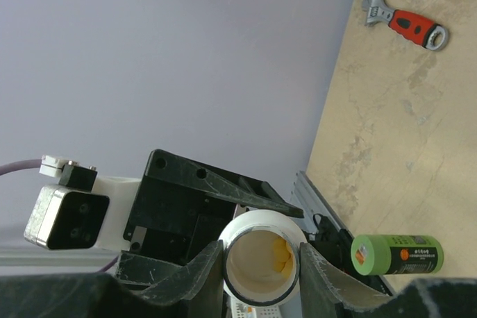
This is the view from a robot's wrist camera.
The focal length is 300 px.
What about the container at pixel x=385, y=254, within 400 mm of the jaw tips?
(a) Yes
(b) No
=> a
